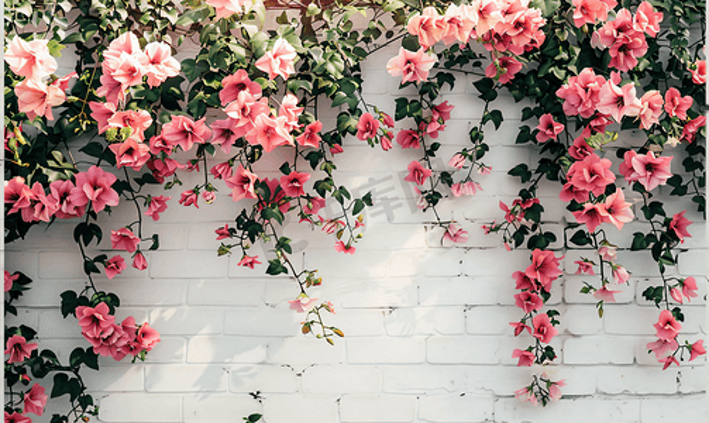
Query: I'd like to know the distance between the brick at (185, 378) and the pink flower at (646, 168). Give it in metres. Tell me briefly.
Result: Just about 1.32 m.
Query: What's the physical length of the pink flower at (646, 168)? Give it in metres. Tell me briefly.
Result: Around 0.13 m, longest side.
Query: What is the length of the brick at (185, 378) at its widest or tallest, whichever is longer? Give it in metres. Tell me briefly.
Result: Maybe 0.22 m.
